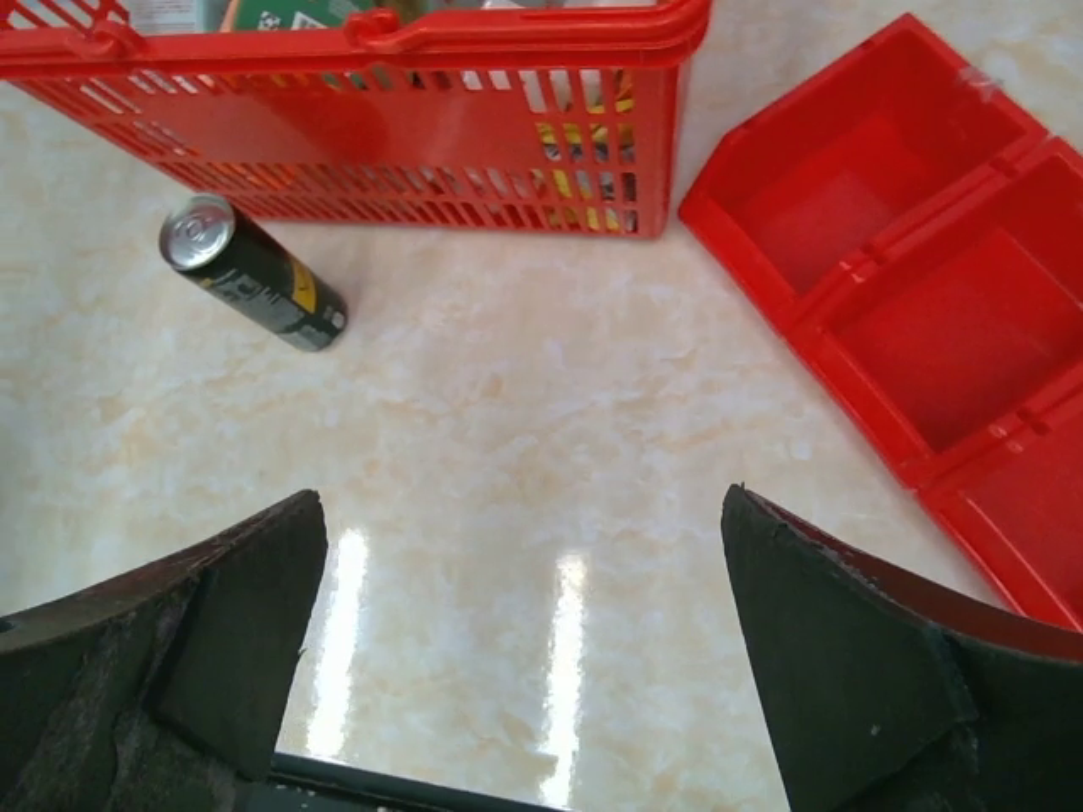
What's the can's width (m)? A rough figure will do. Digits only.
0.05

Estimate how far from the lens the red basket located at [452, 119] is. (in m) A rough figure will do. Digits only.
0.36

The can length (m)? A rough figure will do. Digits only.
0.14

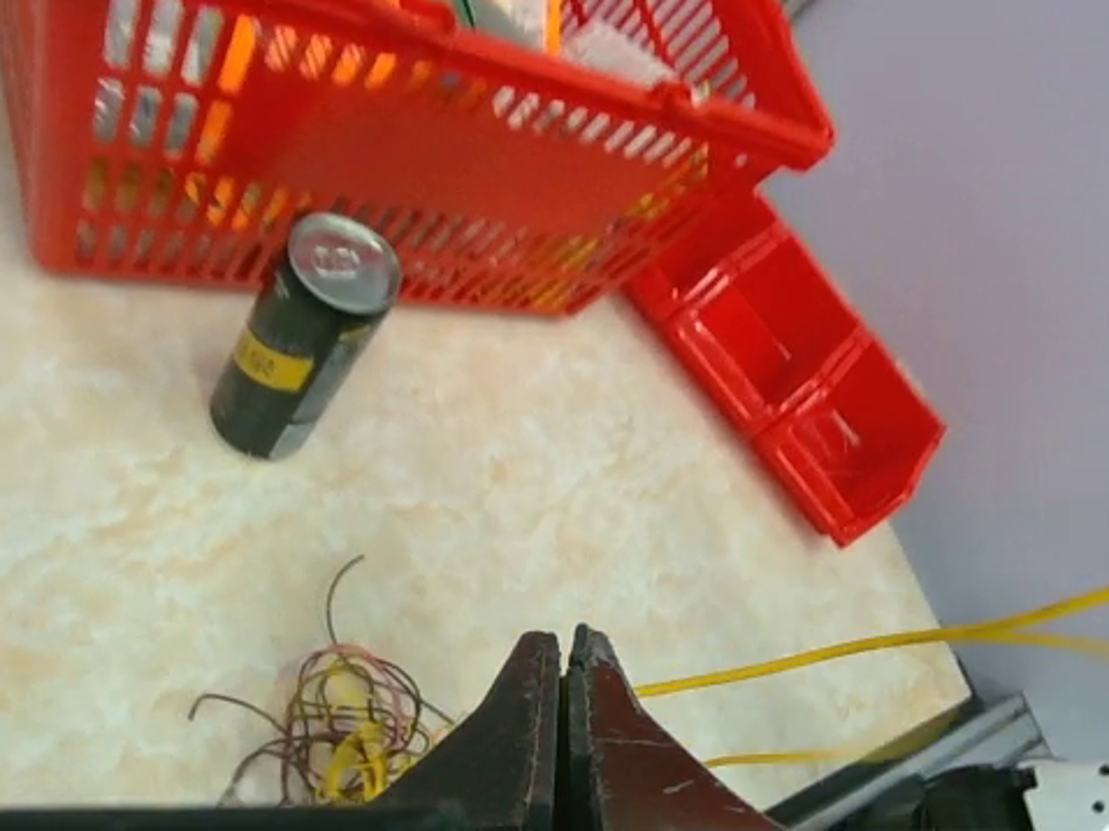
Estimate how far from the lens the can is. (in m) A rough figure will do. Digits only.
0.41

